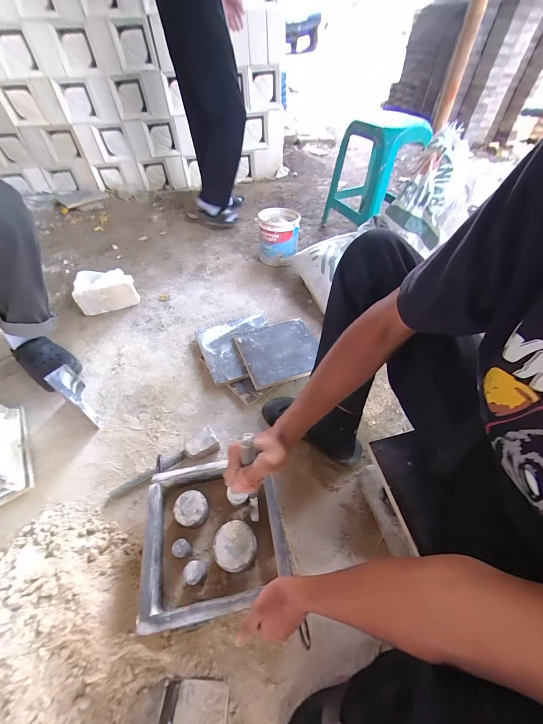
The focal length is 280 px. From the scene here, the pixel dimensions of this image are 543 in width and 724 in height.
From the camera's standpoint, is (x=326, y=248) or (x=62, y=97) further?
(x=62, y=97)

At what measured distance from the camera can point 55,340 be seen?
89.0cm

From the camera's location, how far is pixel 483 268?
247 millimetres

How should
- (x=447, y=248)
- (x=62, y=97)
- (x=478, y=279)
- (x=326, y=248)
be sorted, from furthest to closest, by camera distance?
(x=62, y=97), (x=326, y=248), (x=447, y=248), (x=478, y=279)

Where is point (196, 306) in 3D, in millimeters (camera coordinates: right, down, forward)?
(-291, -217, 1073)

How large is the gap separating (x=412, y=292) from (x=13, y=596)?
0.78 m

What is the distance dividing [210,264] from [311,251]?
1.559ft

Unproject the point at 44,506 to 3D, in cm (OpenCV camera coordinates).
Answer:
(-50.5, 32.0, 61.3)

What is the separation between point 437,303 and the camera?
0.30 m

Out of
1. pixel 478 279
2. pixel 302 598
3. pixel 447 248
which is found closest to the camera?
pixel 478 279

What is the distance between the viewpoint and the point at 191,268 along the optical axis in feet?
3.92

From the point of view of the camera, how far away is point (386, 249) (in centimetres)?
46.7

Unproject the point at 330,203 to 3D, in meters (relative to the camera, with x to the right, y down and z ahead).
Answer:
(0.327, -0.884, 1.543)

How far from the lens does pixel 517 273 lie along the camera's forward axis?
22.8 cm

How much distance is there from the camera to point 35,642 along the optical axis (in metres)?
0.43

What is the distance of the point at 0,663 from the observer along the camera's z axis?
0.41 m

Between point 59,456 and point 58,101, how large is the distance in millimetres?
1711

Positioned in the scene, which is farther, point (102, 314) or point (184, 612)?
point (102, 314)

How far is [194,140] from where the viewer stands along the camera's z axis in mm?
1476

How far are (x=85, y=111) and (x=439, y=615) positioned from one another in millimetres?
2173

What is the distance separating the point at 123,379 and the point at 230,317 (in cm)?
41.5

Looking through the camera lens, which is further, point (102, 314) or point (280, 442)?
point (102, 314)

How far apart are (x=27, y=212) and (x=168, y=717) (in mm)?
930
